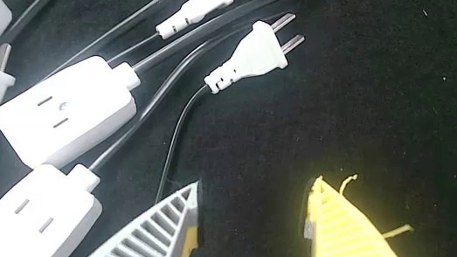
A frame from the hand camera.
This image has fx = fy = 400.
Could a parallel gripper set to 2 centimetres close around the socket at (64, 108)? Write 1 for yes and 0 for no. 0
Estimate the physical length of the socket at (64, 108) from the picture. I'd guess 5 centimetres.
